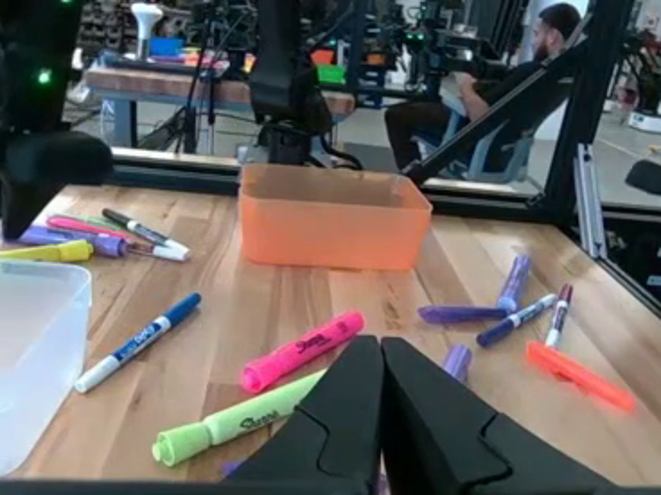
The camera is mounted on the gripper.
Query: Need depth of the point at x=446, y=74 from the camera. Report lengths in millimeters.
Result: It's 2359 mm away.
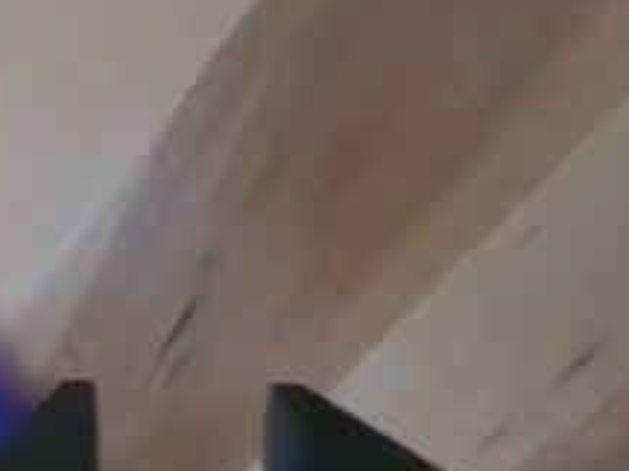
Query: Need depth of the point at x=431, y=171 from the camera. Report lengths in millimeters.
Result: It's 131 mm away.
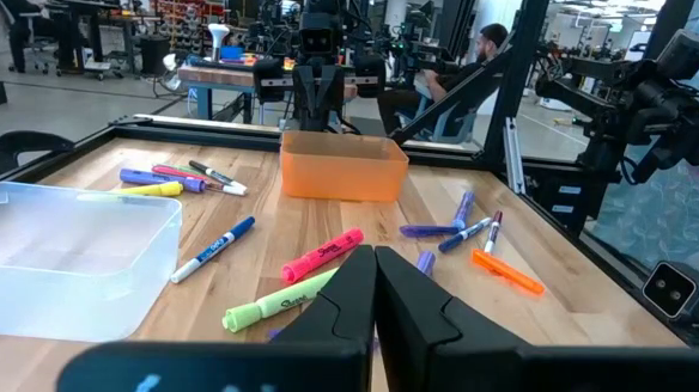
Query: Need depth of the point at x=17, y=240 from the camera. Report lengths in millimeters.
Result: It's 368 mm away.
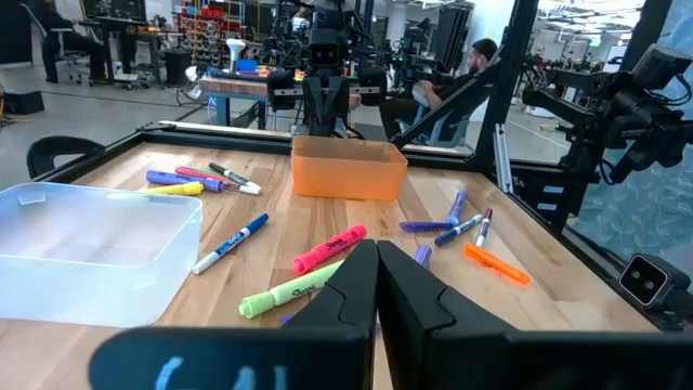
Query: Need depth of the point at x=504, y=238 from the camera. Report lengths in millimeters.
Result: It's 505 mm away.
